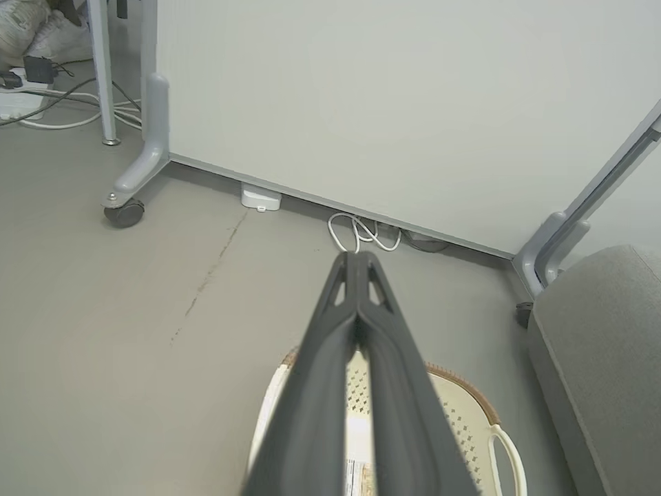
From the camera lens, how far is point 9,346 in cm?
48.3

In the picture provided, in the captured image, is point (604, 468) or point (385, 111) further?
point (385, 111)

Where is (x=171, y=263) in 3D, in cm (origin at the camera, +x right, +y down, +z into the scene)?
(-29.1, 2.8, 65.1)

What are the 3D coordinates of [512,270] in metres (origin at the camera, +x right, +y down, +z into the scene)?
(0.544, 0.067, 0.952)

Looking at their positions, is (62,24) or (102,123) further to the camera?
(62,24)

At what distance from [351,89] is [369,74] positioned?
0.145 feet

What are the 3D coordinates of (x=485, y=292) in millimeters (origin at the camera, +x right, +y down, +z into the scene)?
(404, 116, 840)

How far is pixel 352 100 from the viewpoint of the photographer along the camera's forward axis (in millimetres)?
652

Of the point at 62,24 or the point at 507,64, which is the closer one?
the point at 507,64

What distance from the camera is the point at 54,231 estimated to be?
635mm

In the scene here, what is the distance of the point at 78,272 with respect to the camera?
23.27 inches

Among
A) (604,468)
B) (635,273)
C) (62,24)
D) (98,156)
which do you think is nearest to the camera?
(604,468)

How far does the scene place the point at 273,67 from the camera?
0.631 m

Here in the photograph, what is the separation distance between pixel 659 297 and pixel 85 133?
1219 mm

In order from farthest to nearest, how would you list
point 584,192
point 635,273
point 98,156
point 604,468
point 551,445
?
point 98,156
point 584,192
point 551,445
point 635,273
point 604,468

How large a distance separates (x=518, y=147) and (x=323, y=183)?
1.427ft

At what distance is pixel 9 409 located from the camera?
43.2cm

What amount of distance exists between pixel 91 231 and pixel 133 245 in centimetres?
8.0

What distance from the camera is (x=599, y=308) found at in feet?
1.662

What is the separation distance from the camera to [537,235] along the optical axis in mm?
819

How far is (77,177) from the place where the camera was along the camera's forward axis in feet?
2.451

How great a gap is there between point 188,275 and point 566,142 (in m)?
0.808

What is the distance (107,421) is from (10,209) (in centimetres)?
45.7
